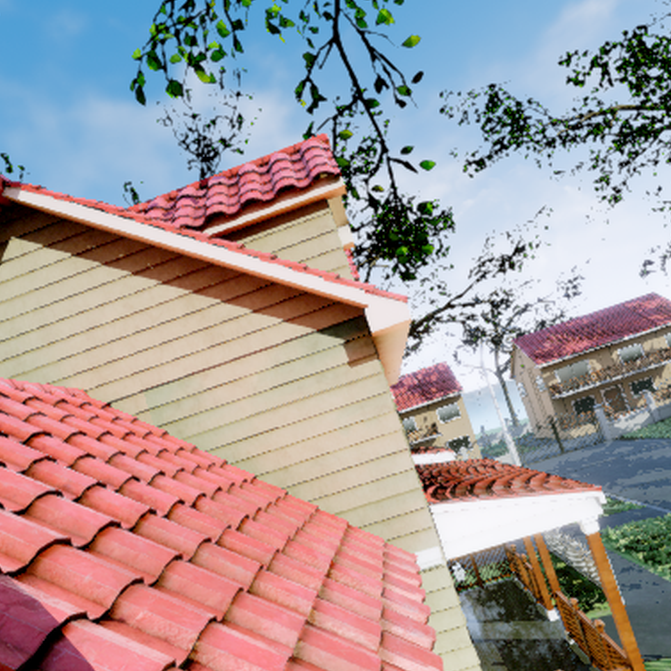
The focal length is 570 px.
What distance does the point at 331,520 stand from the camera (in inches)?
255

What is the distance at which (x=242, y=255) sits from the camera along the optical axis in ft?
23.7

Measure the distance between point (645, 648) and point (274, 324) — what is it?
8536 millimetres

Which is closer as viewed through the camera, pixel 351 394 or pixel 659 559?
pixel 351 394

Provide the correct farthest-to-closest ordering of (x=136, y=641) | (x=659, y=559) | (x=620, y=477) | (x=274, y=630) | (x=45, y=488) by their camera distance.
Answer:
(x=620, y=477) → (x=659, y=559) → (x=45, y=488) → (x=274, y=630) → (x=136, y=641)

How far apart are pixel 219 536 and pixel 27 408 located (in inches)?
91.2

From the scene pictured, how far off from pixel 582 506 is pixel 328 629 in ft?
14.9

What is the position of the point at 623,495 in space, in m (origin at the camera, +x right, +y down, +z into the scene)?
(11.23, 6.30, 21.63)

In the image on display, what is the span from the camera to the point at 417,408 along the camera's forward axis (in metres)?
50.3

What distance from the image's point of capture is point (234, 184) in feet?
29.0

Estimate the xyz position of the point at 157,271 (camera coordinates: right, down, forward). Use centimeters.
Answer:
(-231, -78, 758)

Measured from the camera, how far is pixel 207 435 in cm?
716

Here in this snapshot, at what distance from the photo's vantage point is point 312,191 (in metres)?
7.90

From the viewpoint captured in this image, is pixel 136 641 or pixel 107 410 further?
pixel 107 410

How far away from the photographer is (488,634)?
423 inches

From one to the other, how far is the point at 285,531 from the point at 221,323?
3.21m

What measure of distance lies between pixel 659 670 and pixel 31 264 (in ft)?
36.7

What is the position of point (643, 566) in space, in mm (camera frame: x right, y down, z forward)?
(7487, 5644, 13223)

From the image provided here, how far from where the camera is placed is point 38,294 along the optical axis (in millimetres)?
7684

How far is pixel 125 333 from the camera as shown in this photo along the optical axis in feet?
24.5

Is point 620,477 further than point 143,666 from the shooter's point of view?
Yes

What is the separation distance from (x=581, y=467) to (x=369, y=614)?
102ft

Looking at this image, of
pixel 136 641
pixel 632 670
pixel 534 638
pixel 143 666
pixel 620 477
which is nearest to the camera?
pixel 143 666
